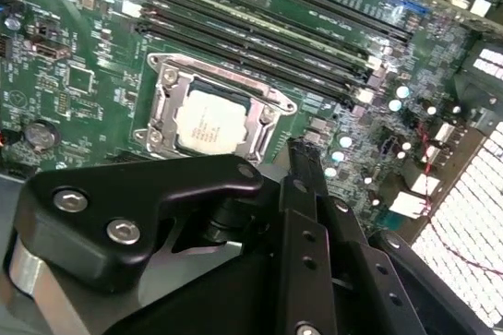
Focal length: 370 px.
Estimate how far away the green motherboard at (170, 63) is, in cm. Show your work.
True span ≈ 30.2 cm
Edges: (1, 34), (455, 114)
Span in the image = √((455 − 1)² + (114 − 34)²) = 461 px
Distance from the camera = focal length × true span ÷ span in the image = 370 × 30.2 ÷ 461 = 24.2 cm
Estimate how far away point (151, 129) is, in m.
0.256
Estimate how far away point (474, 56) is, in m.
0.227
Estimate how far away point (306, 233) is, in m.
0.097
